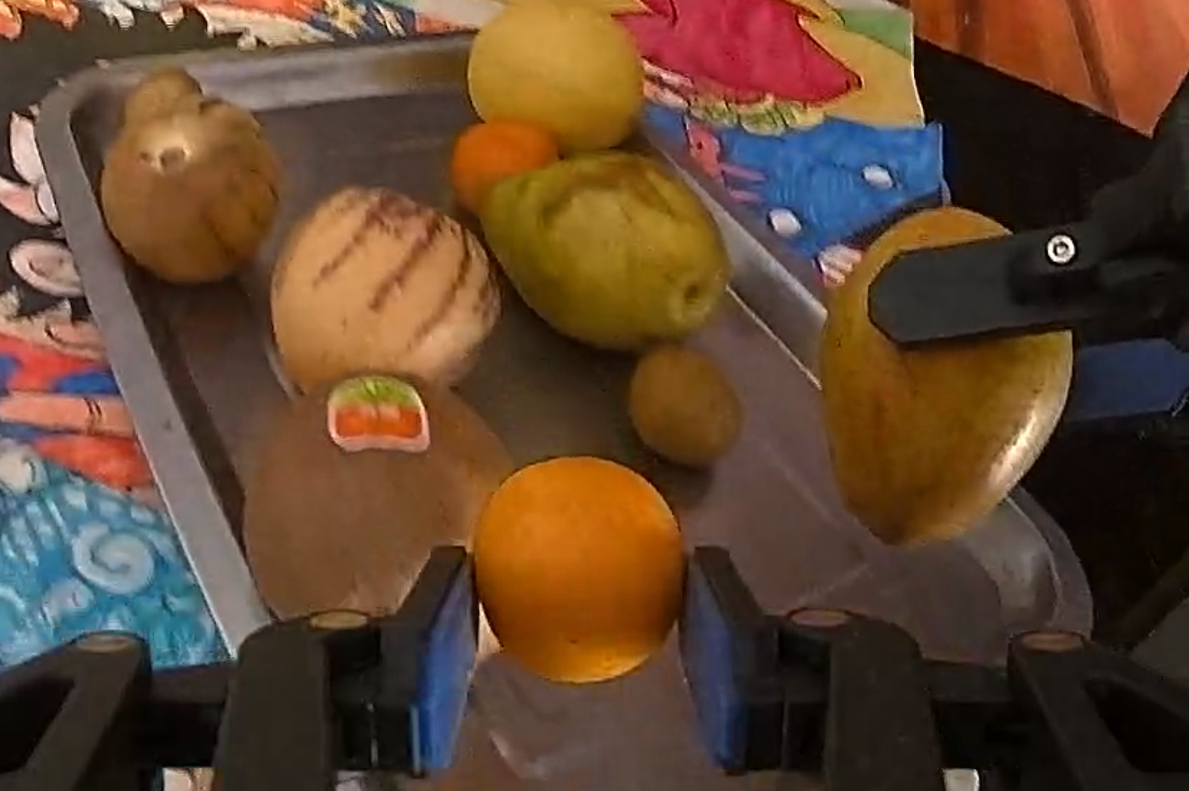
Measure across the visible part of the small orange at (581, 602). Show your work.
Real span ≈ 3.2 cm
Endpoints: (569, 458), (589, 683)
Span in pixels = √((589 - 569)² + (683 - 458)²) = 226 px
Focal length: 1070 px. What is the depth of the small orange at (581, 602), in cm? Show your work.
Depth = focal length × real span / span in pixels = 1070 × 3.2 / 226 = 15.2 cm
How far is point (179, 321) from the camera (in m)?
0.257
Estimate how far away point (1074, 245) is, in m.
0.165
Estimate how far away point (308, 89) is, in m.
0.355
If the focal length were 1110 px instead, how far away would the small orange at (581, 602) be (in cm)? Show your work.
Depth = focal length × real span / span in pixels = 1110 × 3.2 / 226 = 15.7 cm
